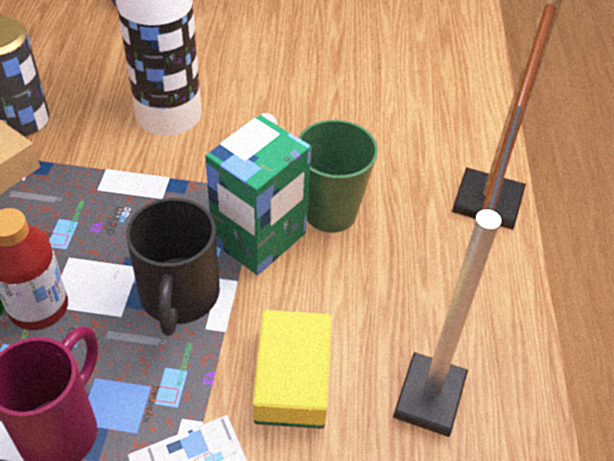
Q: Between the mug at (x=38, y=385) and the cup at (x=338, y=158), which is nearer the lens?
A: Comparing the cup at (x=338, y=158) with the mug at (x=38, y=385), the nearer to the camera is the mug.
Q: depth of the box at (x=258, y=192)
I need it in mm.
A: The estimated depth of the box at (x=258, y=192) from the camera is 692mm.
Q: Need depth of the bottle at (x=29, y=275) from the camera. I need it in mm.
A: Seen from the camera, the bottle at (x=29, y=275) lies at a depth of 676mm.
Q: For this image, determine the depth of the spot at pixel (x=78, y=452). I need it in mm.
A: The distance between the lens and the spot at pixel (x=78, y=452) is 647mm.
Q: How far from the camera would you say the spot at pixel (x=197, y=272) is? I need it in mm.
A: The distance from the camera to the spot at pixel (x=197, y=272) is 697mm.
